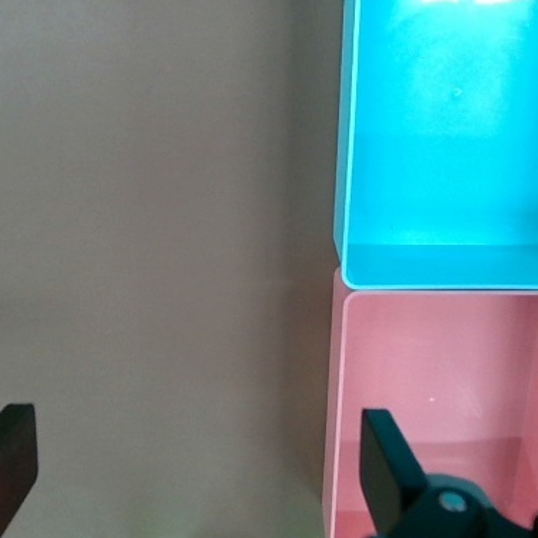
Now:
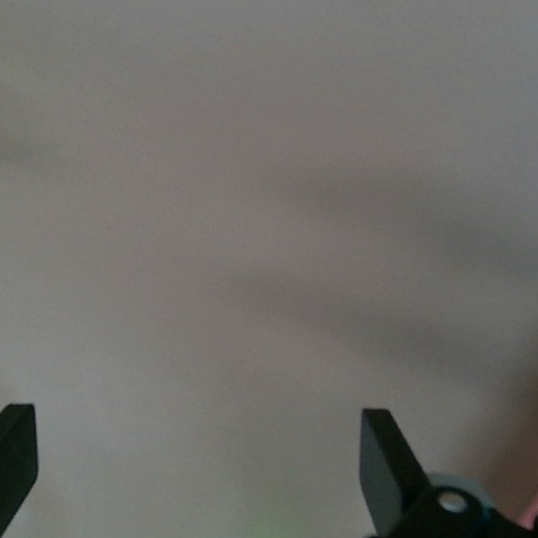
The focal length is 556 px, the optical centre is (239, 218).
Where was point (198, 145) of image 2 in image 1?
out of view
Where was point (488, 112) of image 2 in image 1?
[113, 116]
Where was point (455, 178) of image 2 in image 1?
[117, 172]
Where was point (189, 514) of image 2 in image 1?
[63, 534]
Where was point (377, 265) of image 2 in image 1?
[96, 260]
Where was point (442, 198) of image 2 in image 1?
[116, 190]
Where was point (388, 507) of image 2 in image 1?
on the gripper
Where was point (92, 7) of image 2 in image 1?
out of view
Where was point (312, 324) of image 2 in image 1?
[74, 326]
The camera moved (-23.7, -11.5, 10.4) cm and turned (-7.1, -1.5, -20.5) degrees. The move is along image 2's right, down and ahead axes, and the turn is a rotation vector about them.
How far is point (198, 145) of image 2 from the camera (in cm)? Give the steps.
Same point in image 1: out of view, so can't triangulate
Depth by eye ~ 44.2 cm
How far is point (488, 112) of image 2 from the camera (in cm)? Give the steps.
Same point in image 1: (113, 116)
Lens distortion: small
Corrected for the turn = (113, 116) rotated by (7.1, 1.5, 20.5) degrees = (181, 8)
Shift in x = 181 - 488 = -307 px
Pixels from centre = 181 - 239 = -58 px
Depth = (focal length * move right - pixels from centre * move ahead) / shift = (556 * (-23.7) - (-58) * 10.4) / (-307) = (-13177.2 - (-603.2)) / (-307) = -12574 / (-307) = 41.0 cm
